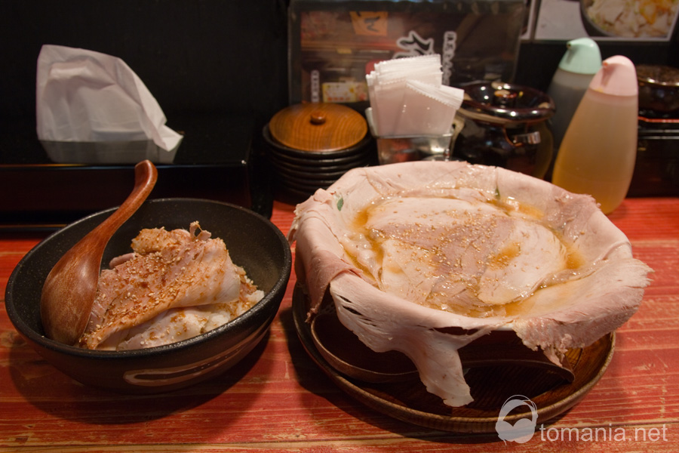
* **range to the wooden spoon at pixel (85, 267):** 40.5 cm
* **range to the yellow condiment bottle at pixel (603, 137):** 56.5 cm
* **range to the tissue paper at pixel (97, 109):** 57.3 cm
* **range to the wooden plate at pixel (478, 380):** 39.1 cm
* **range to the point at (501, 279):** 40.2 cm
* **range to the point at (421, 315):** 33.1 cm
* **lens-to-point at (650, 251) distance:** 57.1 cm
